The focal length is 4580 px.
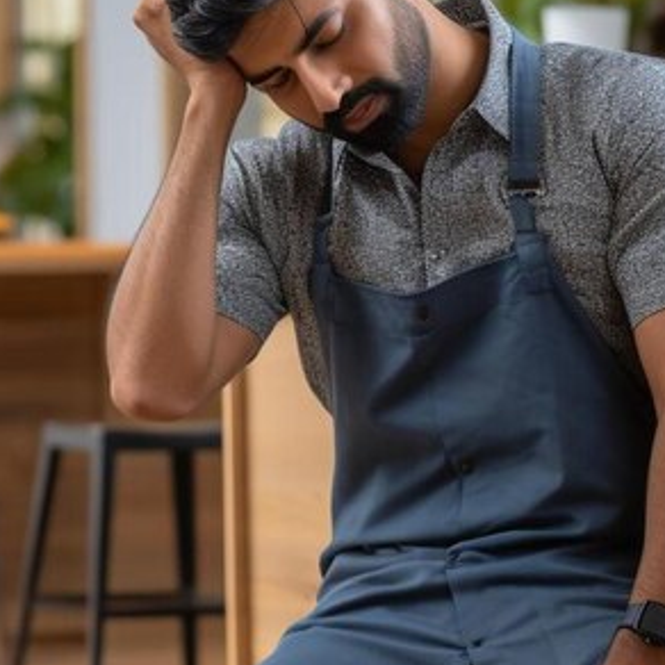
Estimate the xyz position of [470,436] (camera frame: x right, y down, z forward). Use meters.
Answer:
(0.13, 0.10, 4.44)

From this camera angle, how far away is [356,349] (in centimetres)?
456

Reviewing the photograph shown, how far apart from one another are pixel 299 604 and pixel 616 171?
1.24 m

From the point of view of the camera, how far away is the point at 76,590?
876 cm

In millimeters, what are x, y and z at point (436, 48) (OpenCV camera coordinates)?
(100, -273, 4422)

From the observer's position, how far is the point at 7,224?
896 centimetres

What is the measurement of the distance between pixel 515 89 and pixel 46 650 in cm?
443

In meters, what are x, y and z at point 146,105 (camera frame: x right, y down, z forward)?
(-0.46, -0.56, 11.37)

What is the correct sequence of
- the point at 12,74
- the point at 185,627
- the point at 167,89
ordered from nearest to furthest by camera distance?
the point at 185,627 → the point at 167,89 → the point at 12,74

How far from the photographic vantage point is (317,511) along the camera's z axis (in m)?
5.41

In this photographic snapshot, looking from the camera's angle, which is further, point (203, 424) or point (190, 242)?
point (203, 424)

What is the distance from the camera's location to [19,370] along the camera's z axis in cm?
876

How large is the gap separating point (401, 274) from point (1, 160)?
867cm

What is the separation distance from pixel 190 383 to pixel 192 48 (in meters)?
0.37

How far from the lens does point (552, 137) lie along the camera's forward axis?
14.5 feet

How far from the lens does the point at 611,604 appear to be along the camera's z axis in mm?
4373

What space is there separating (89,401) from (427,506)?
14.3ft

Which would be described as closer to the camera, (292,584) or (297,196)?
(297,196)

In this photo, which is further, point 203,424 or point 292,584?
point 203,424

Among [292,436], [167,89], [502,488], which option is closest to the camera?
[502,488]

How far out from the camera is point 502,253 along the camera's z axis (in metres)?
4.42

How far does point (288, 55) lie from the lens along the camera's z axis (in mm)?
4260

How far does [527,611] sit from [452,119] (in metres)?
0.49
